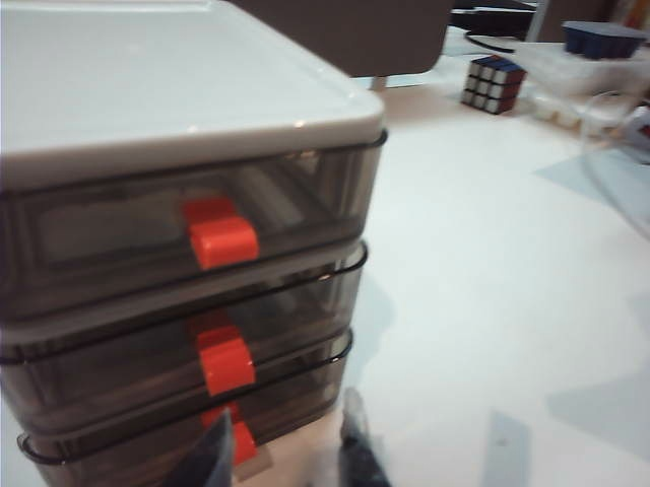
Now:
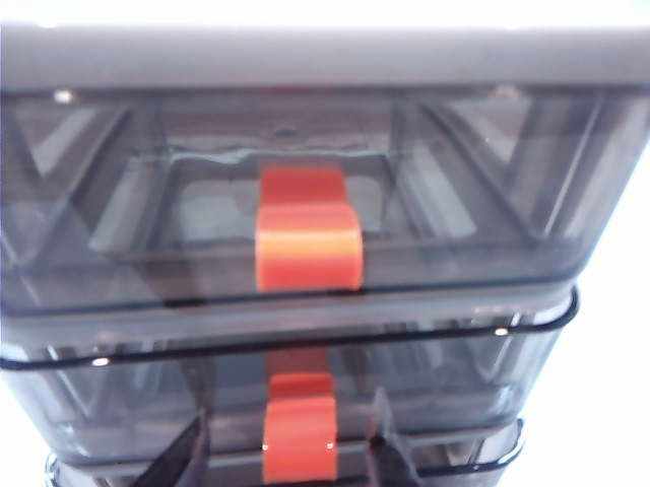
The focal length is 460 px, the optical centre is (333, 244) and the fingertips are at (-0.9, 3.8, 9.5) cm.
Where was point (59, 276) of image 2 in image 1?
[64, 285]
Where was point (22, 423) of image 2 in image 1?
out of view
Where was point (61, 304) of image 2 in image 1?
[64, 304]
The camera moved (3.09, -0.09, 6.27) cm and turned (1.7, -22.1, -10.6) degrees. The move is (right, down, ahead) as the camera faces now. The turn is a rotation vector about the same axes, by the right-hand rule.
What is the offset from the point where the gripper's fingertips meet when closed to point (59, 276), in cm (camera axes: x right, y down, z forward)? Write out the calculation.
Same point in image 1: (64, 285)
Lens distortion: small
Corrected for the turn = (64, 285) rotated by (-1.7, 22.1, 10.6) degrees = (262, 264)
Parallax in x = 262 - 59 = 203 px
Pixels from centre = 262 - 333 = -71 px
Depth = (focal length * move right - pixels from centre * move ahead) / parallax = (460 * 3.09 - (-71) * 6.27) / 203 = (1421.4 - (-445.17)) / 203 = 1866.57 / 203 = 9.2 cm
Right of the camera = (x - centre x) * depth / focal length = (59 - 333) * 9.2 / 460 = -5.5 cm
Down from the camera = (y - centre y) * depth / focal length = (276 - 244) * 9.2 / 460 = 0.6 cm
From the fingertips = (right, down, depth) - fingertips = (-5.5, 0.6, 9.2) - (-0.9, 3.8, 9.5) = (-4.6, -3.2, -0.3) cm
Between the fingers? no
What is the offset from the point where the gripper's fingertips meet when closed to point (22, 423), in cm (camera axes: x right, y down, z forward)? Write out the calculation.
Same point in image 1: out of view, so can't triangulate
Depth by eye: about 18.7 cm
Right of the camera = (x - centre x) * depth / focal length = (22 - 333) * 18.7 / 460 = -12.6 cm
Down from the camera = (y - centre y) * depth / focal length = (423 - 244) * 18.7 / 460 = 7.3 cm
From the fingertips = (right, down, depth) - fingertips = (-12.6, 7.3, 18.7) - (-0.9, 3.8, 9.5) = (-11.7, 3.5, 9.2) cm
Between the fingers? no
